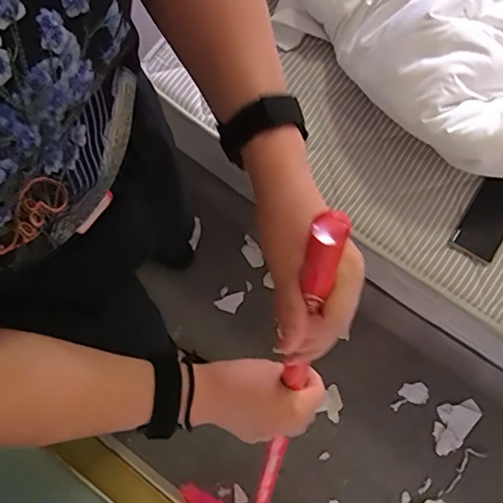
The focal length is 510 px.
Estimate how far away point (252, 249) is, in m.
1.282
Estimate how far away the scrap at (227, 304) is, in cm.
125.8
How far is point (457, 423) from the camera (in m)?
1.140
